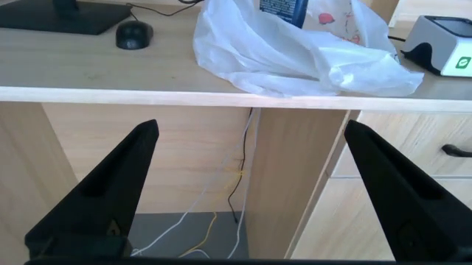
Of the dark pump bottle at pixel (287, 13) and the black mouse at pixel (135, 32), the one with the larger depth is the black mouse.
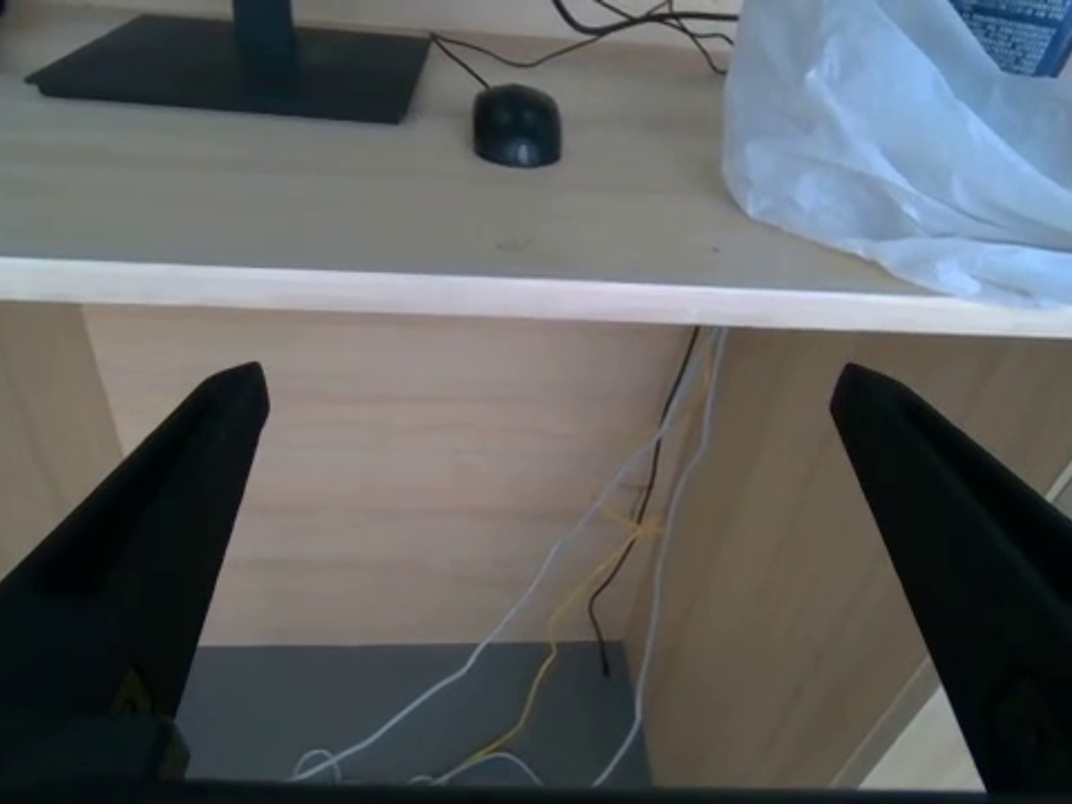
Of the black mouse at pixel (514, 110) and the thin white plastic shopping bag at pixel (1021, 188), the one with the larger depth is the black mouse.
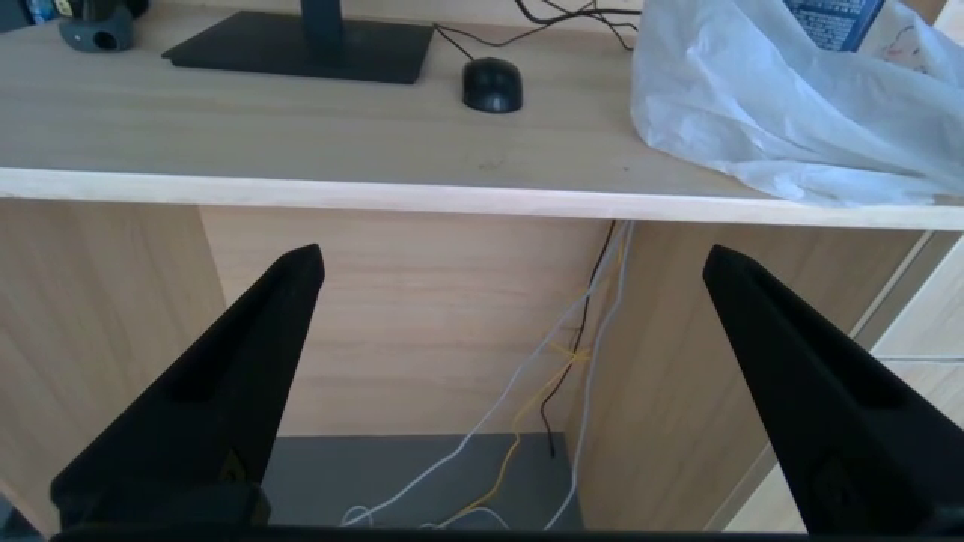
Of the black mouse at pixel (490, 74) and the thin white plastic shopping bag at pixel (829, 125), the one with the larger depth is the black mouse.
